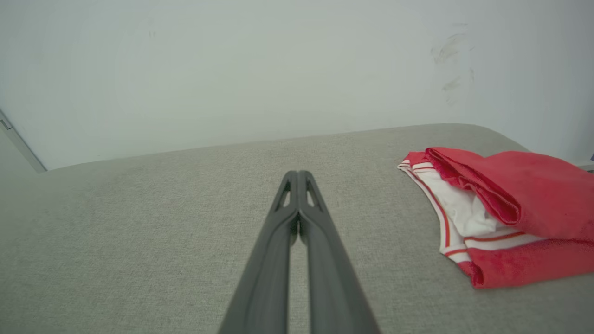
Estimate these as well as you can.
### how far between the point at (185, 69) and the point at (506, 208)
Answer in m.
roughly 0.70 meters

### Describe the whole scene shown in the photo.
A dark gripper points out over a plain grey surface with a pale wall behind it. On the right side lies a folded or bunched piece of red and white fabric. The rest of the surface is empty.

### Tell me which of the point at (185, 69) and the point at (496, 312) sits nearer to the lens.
the point at (496, 312)

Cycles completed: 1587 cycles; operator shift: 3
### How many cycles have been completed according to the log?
1587 cycles

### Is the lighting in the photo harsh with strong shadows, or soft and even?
Soft and even

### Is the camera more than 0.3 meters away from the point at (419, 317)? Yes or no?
no

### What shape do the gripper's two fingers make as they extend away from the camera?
They taper together into a narrow, pointed wedge, like an upside-down V.

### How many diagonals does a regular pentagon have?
A regular pentagon has five diagonals.

